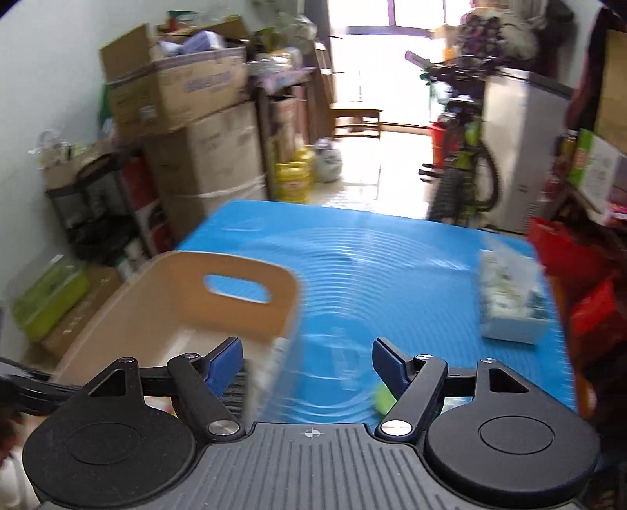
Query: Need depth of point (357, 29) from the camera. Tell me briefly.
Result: Depth: 2065 mm.
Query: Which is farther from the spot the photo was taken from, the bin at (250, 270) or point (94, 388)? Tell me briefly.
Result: The farther one is the bin at (250, 270).
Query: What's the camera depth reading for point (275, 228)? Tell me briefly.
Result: Looks like 561 mm.
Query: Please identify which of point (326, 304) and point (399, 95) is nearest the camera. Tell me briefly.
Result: Point (326, 304) is the nearer one.
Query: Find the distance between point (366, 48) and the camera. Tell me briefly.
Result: That's 2214 mm.
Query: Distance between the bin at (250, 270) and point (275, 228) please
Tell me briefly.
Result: Looks like 270 mm.
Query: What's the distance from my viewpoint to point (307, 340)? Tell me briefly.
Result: Somewhere near 360 mm.
